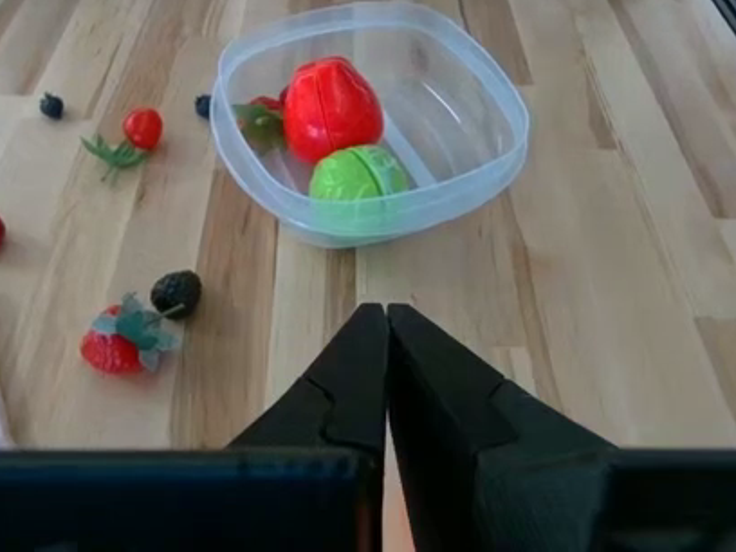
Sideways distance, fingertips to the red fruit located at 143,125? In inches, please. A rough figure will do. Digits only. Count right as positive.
-5
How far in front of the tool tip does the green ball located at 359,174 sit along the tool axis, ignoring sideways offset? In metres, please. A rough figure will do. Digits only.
0.20
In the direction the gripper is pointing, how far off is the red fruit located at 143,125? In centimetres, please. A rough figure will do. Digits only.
27
